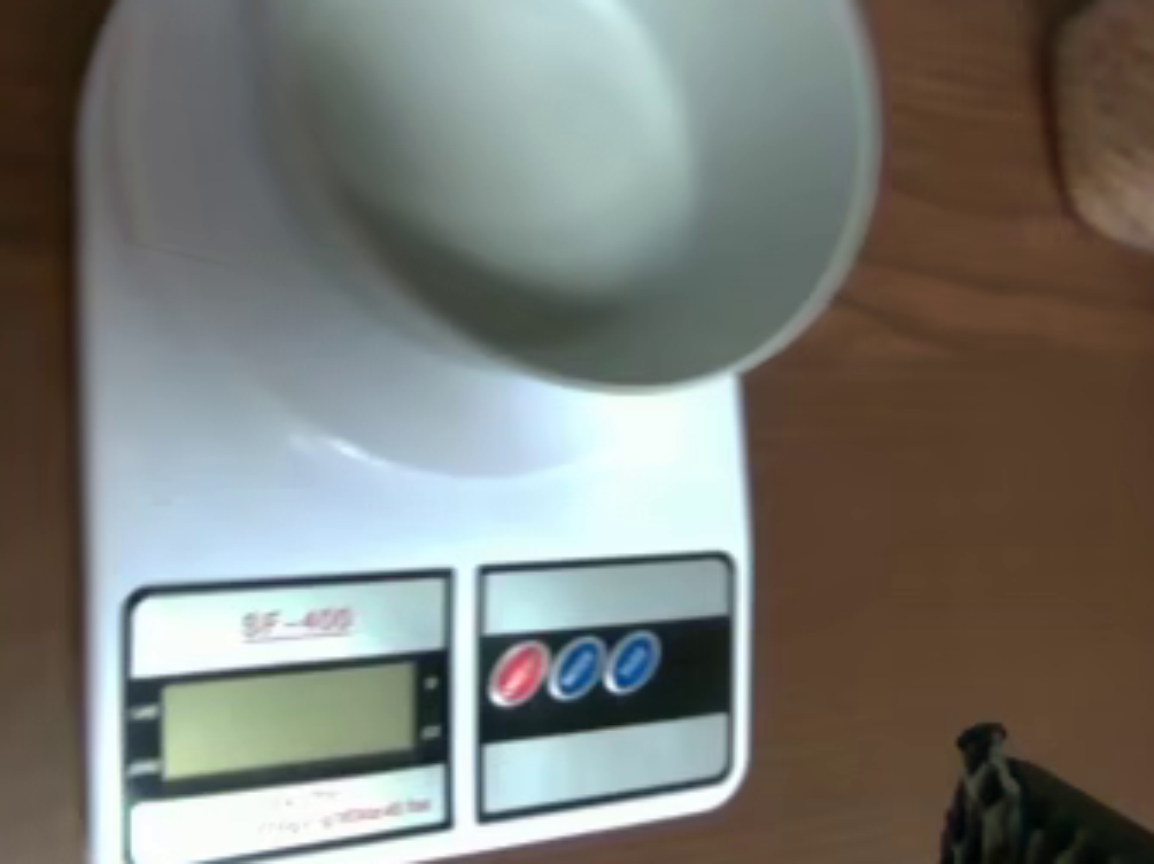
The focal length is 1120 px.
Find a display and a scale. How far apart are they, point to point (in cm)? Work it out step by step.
Display: at (332, 714), depth ≈ 22.7 cm
Scale: at (418, 542), depth ≈ 23.5 cm
Gap in the image plane ≈ 3.8 cm
Depth gap = 23.5 - 22.7 = 0.8 cm
Straight-line distance = √(gap in the image plane² + depth gap²) = √(3.8² + 0.8²) = 3.9 cm
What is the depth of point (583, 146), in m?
0.242
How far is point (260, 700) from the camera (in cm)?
22.1
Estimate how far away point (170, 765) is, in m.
0.213
